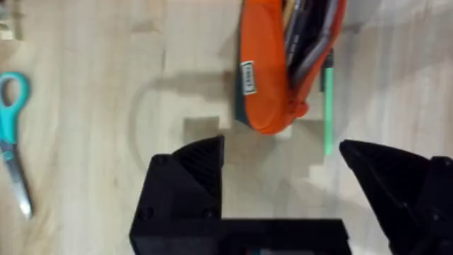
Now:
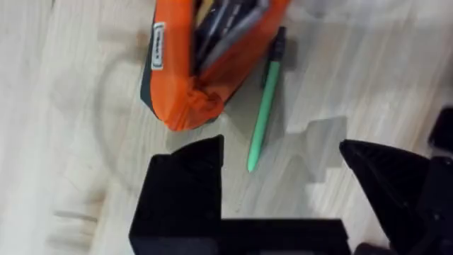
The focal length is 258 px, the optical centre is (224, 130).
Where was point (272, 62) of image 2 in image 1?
[326, 69]
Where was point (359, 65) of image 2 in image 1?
[395, 55]
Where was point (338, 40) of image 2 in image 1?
[373, 40]
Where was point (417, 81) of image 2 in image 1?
[447, 56]
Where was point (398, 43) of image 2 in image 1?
[423, 31]
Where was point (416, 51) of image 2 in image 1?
[440, 33]
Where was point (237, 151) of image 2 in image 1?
[313, 142]
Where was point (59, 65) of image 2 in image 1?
[174, 108]
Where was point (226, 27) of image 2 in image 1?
[292, 53]
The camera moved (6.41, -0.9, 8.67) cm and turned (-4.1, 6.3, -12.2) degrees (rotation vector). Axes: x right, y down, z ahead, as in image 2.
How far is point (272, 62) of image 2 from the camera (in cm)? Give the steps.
Match in image 1: (326, 69)
Lens distortion: small
Corrected for the turn = (326, 69) rotated by (4.1, -6.3, 12.2) degrees = (308, 72)
Parallax in x = 308 - 272 = 36 px
Pixels from centre = 308 - 224 = 84 px
Depth = (focal length × move right - pixels from centre × move ahead) / parallax = (258 × 6.41 - 84 × 8.67) / 36 = (1653.78 - 728.28) / 36 = 925.5 / 36 = 25.7 cm
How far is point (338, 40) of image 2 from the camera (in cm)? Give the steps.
Match in image 1: (373, 40)
Lens distortion: small
Corrected for the turn = (373, 40) rotated by (4.1, -6.3, 12.2) degrees = (357, 55)
Parallax in x = 357 - 338 = 19 px
Pixels from centre = 357 - 224 = 133 px
Depth = (focal length × move right - pixels from centre × move ahead) / parallax = (258 × 6.41 - 133 × 8.67) / 19 = (1653.78 - 1153.11) / 19 = 500.67 / 19 = 26.4 cm
